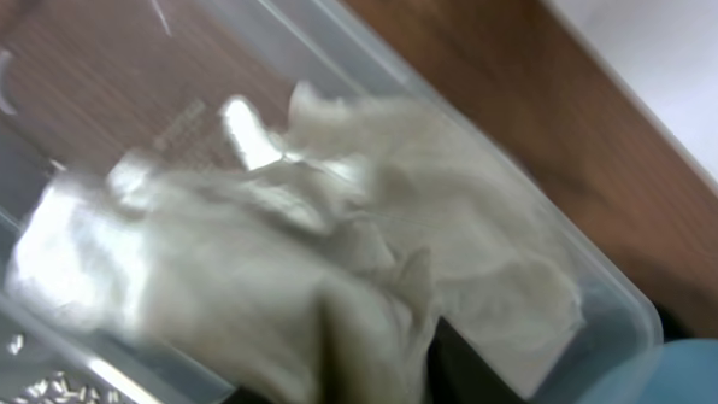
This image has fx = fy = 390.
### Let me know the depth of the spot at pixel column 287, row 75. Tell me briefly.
0.217 m or so.

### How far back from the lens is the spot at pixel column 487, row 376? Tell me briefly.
I'd estimate 0.064 m.

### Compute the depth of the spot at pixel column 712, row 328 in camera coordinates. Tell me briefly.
Around 0.263 m.

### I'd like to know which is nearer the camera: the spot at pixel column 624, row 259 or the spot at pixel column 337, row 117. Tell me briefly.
The closer one is the spot at pixel column 337, row 117.

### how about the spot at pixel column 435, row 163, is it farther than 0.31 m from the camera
No

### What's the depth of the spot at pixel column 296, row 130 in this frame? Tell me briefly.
Looks like 0.217 m.

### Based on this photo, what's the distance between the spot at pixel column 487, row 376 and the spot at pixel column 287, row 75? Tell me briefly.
Roughly 0.192 m in a straight line.

